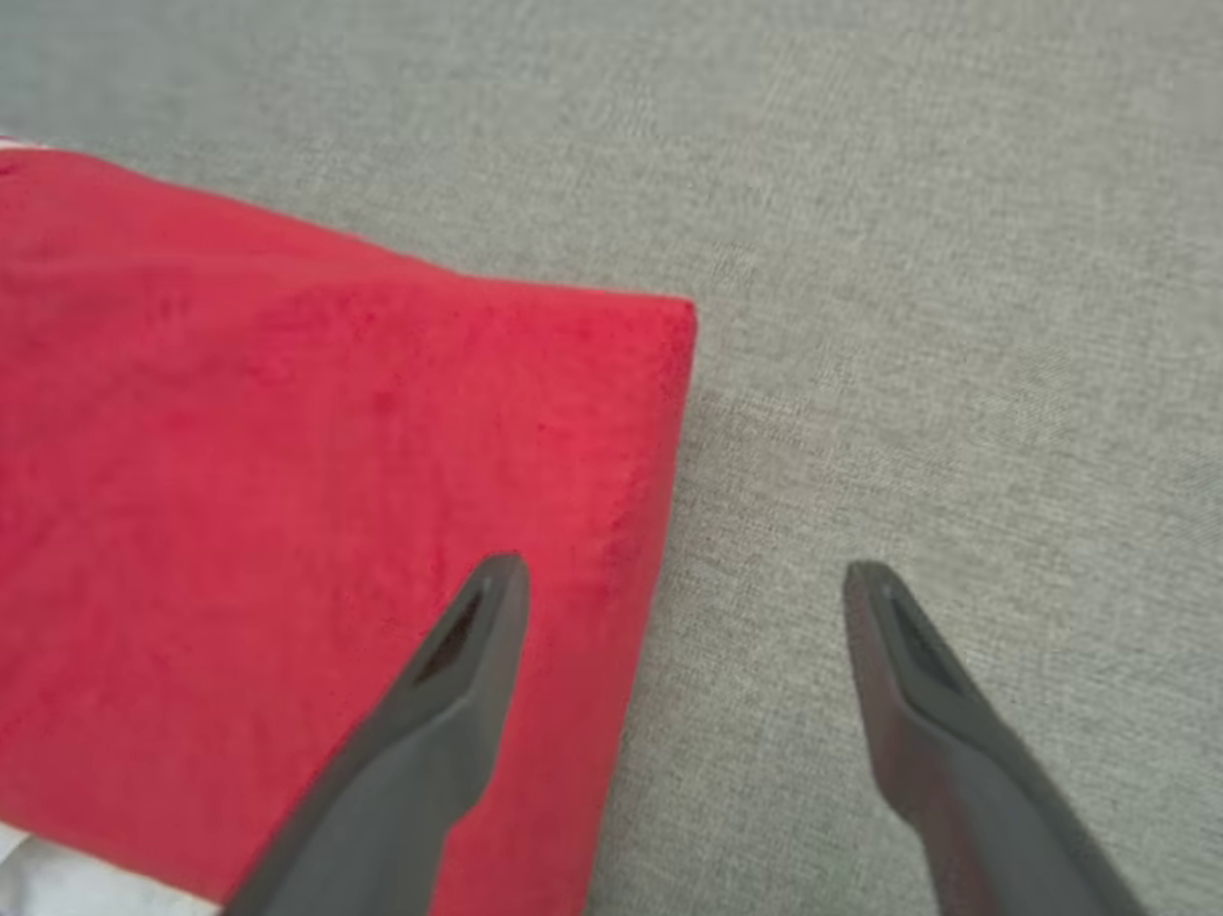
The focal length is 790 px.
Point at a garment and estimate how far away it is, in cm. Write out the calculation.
Pixel: (189, 542)
Edge pixels: (85, 850), (241, 203)
Apparent size = sqrt((241 - 85)^2 + (850 - 203)^2) = 666 px
Real size ≈ 14.1 cm
Depth = focal length * real size / apparent size = 790 * 14.1 / 666 = 16.7 cm
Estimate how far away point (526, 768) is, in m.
0.142
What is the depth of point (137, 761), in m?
0.152
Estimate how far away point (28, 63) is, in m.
0.271
